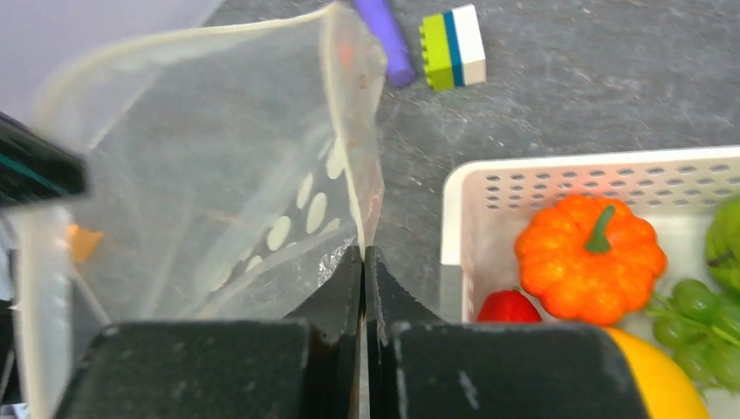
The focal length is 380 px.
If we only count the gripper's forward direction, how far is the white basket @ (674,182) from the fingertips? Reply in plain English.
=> I'd say 7.5 cm.
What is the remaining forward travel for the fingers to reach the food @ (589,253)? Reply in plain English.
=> Approximately 3.8 cm.
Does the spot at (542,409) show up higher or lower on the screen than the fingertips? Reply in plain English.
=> In the photo, the spot at (542,409) appears lower than the fingertips.
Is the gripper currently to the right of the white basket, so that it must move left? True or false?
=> false
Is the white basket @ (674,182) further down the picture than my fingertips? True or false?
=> False.
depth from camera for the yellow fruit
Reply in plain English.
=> 18.0 cm.
